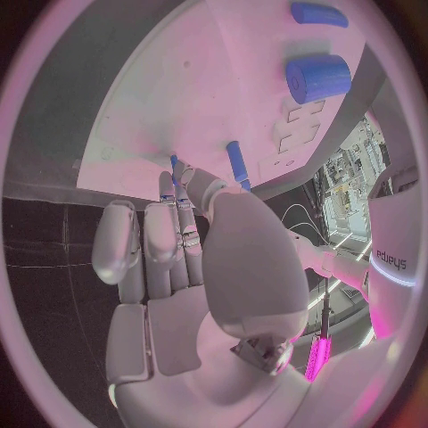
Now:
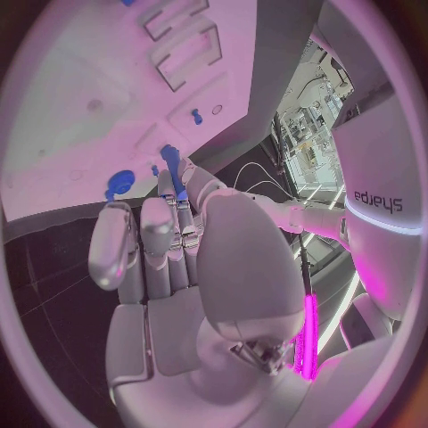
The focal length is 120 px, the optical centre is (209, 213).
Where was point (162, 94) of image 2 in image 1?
[266, 148]
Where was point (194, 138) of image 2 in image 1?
[264, 177]
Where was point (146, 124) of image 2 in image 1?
[245, 162]
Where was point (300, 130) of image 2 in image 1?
[338, 171]
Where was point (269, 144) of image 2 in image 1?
[311, 187]
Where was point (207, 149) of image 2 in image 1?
[266, 185]
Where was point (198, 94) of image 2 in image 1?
[284, 152]
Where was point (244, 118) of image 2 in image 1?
[301, 167]
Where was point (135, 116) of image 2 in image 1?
[243, 155]
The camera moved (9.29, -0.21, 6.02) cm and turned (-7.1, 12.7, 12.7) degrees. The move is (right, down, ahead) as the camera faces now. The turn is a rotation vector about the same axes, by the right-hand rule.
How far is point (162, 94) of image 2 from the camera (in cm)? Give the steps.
Same point in image 1: (266, 148)
Lens distortion: too large to triangulate
Depth by eye ≈ 12.0 cm
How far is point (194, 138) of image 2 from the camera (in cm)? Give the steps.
Same point in image 1: (264, 177)
Lens distortion: too large to triangulate
Depth by eye ≈ 26.0 cm
